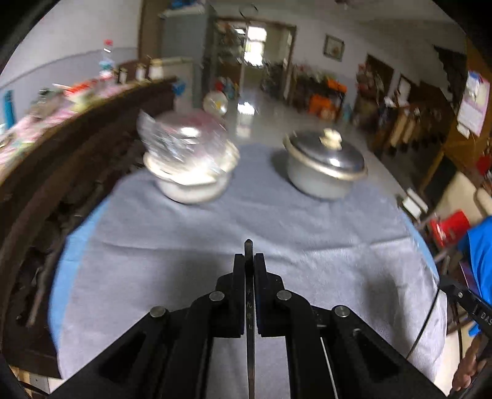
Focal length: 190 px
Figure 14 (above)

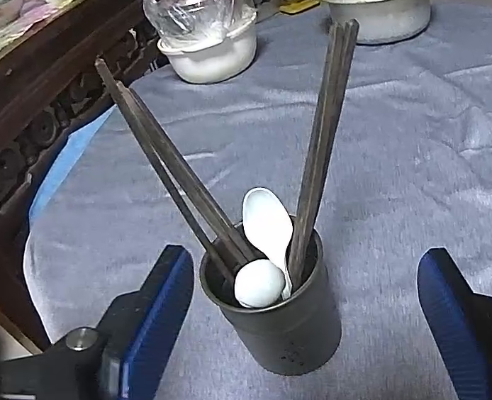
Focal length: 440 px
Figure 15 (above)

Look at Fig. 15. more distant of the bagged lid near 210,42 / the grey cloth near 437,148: The bagged lid.
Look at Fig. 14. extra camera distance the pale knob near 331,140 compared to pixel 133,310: 7.0 in.
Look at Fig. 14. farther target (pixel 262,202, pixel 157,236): Pixel 262,202.
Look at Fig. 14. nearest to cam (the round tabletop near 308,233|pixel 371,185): The round tabletop near 308,233.
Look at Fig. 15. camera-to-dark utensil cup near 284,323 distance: 10.1 in.
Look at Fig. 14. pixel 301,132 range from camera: 16.8 in.
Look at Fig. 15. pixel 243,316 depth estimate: 9.9 in.
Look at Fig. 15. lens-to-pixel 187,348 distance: 14.2 in.
